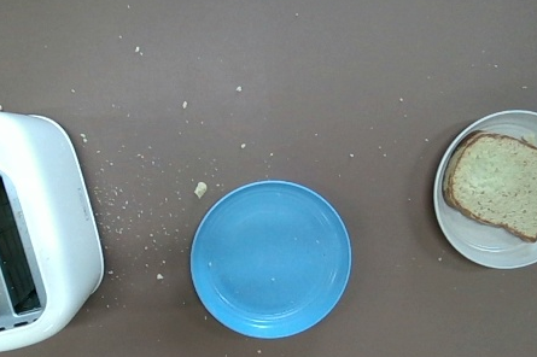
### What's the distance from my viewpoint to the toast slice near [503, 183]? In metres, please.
about 0.573 m

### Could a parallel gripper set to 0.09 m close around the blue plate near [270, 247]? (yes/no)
no

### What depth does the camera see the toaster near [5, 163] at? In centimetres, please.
about 41.0 cm

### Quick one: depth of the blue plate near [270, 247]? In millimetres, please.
about 587 mm

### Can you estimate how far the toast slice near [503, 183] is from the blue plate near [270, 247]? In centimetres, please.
about 29.8 cm

